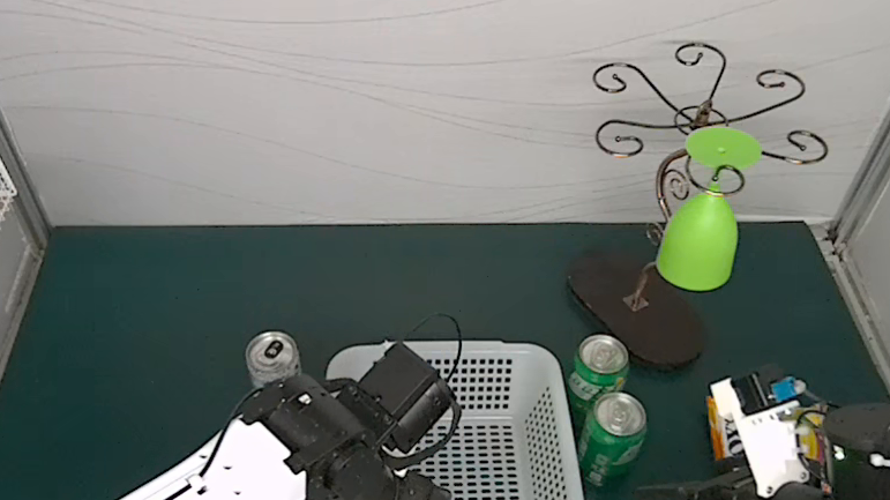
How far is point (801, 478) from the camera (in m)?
0.64
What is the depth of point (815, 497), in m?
0.61
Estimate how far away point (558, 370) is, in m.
0.97
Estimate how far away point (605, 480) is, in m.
0.97
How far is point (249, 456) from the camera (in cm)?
52.7
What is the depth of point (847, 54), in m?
1.07
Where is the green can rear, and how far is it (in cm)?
(601, 364), 96.0 cm
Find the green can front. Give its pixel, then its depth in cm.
(616, 423), 91.0 cm
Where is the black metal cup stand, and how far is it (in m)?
(655, 313), 1.139 m
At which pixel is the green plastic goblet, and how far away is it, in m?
(697, 252), 0.940 m
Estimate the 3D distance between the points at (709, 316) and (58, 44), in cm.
90.0
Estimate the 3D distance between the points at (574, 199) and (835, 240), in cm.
40.4
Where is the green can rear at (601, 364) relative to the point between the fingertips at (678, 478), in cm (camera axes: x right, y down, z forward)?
-1.4, -8.4, 23.1
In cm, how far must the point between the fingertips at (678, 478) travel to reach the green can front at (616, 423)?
18.3
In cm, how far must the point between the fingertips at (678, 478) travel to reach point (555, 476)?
18.9
